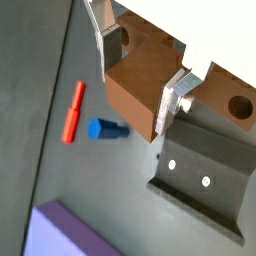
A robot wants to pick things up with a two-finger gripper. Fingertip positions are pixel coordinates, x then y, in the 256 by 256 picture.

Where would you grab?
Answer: [[68, 106], [86, 119]]

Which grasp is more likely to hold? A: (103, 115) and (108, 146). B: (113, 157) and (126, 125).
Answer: A

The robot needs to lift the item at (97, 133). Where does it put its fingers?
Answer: [[104, 149], [107, 111]]

